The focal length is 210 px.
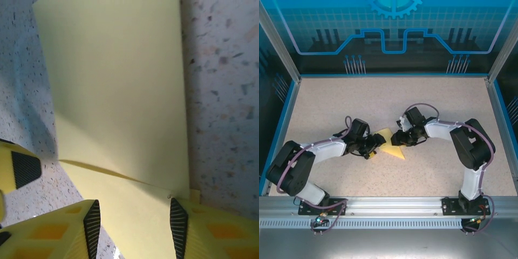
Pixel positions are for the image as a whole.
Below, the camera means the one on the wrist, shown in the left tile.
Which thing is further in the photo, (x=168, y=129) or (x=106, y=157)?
(x=106, y=157)

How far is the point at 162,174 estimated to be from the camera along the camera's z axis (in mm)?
101

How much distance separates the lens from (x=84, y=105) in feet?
0.429

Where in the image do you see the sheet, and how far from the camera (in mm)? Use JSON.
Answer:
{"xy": [115, 96], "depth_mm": 112}

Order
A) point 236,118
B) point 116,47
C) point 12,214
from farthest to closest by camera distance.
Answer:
point 12,214
point 116,47
point 236,118

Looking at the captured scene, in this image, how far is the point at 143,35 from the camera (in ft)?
0.309

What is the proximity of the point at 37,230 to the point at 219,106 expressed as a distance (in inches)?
3.00

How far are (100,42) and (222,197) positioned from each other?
0.311 ft

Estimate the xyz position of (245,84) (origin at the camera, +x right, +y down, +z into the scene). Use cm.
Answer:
(4.0, -1.6, 7.2)

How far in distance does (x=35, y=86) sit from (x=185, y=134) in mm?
131

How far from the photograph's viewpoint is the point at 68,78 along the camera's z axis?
13.6 centimetres

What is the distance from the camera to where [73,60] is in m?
0.130

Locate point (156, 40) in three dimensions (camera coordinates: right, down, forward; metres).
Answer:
(0.011, -0.038, 0.090)

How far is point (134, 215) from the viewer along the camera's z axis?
0.121 m

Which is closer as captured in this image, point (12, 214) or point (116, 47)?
point (116, 47)

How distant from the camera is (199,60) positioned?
8.0 centimetres

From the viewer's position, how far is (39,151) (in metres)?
0.186

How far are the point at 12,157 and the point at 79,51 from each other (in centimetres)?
9.1
